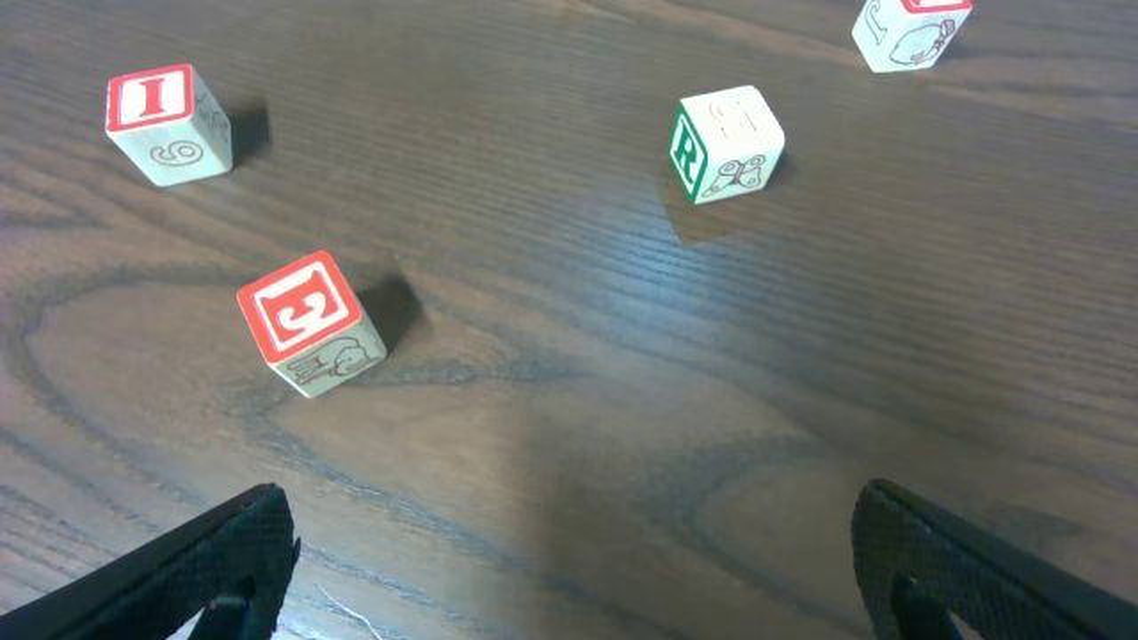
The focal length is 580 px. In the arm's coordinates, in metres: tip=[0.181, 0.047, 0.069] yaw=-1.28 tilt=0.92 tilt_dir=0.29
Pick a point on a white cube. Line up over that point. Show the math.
White cube: at (729, 139)
Going straight down, the gripper lands at: (563, 572)
Offset right in the image ≈ 0.059 m
Offset up in the image ≈ 0.140 m
Image right, in the arm's axes = (cos(yaw), sin(yaw)) = (cos(-1.28), sin(-1.28)) = (0.287, -0.958)
Image up, in the arm's axes = (-sin(yaw), cos(yaw)) = (0.958, 0.287)
Move = offset right × image right + offset up × image up = 0.059 × (0.287, -0.958) + 0.140 × (0.958, 0.287) = (0.151, -0.016) m
Goal = tip + move = (0.181, 0.047) + (0.151, -0.016) = (0.332, 0.031) m
Length of the move = √(0.151² + (-0.016)²) = 0.152 m
Lined up before moving (within 0.02 m)? 0.152 ≥ 0.02, so no
